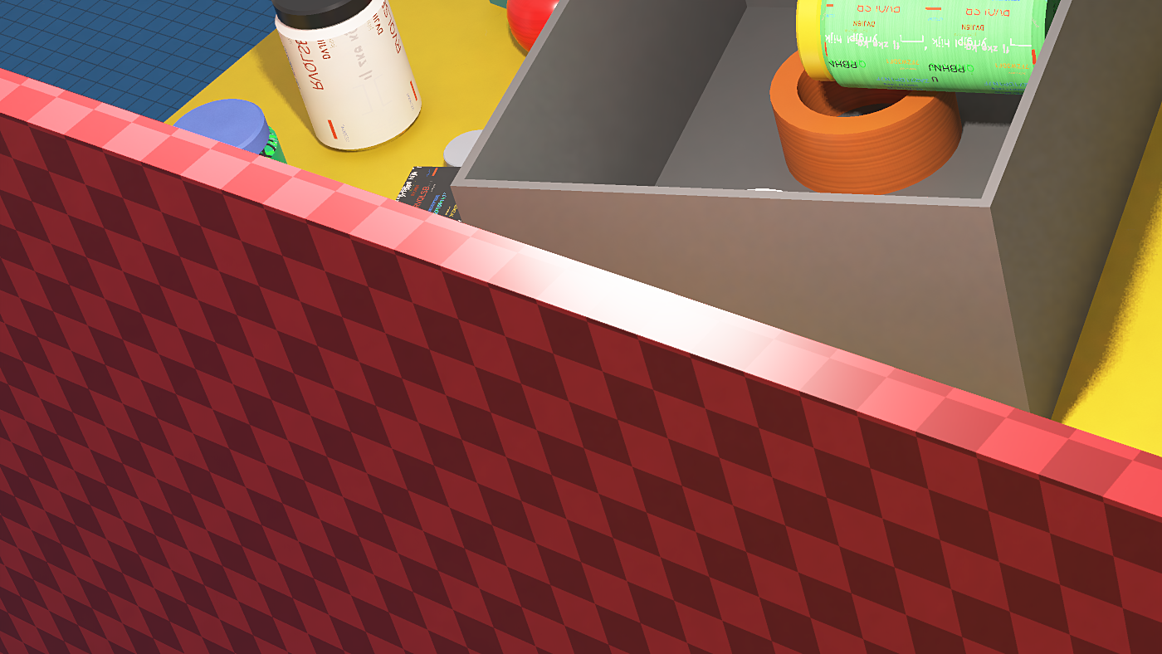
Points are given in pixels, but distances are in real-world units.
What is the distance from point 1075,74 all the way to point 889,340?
0.600 feet

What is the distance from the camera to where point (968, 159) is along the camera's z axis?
1802 mm

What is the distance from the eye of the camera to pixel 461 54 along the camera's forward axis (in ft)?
6.648

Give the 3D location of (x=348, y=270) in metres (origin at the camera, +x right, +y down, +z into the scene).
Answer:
(-0.078, -0.019, 1.008)

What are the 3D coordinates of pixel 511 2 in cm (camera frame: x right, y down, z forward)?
(-4.5, -21.1, 196.6)

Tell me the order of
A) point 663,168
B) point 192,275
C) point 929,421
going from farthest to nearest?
1. point 663,168
2. point 192,275
3. point 929,421

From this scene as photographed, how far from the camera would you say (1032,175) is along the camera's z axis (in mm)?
1561

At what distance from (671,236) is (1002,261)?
0.583 ft

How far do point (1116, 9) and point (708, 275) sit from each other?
297 millimetres

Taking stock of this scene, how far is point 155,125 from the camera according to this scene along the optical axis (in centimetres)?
107.0

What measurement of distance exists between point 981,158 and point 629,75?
216mm

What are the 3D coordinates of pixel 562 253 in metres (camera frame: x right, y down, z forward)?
(-0.010, -0.040, 1.623)

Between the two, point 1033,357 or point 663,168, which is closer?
point 1033,357

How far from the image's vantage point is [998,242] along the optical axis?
1.512 metres

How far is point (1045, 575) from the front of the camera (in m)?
0.858

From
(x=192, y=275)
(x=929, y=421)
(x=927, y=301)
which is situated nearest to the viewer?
(x=929, y=421)

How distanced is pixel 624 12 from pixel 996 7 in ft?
0.752

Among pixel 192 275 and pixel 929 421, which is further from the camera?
pixel 192 275

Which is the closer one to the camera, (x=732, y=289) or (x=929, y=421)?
(x=929, y=421)

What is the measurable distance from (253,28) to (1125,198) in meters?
1.899

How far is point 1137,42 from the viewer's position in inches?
68.67

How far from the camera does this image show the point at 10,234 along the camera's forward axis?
116.3 centimetres

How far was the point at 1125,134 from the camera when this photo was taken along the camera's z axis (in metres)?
1.730
